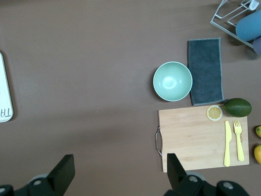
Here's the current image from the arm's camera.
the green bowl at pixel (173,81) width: 13.3 cm
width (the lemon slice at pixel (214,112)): 5.9 cm
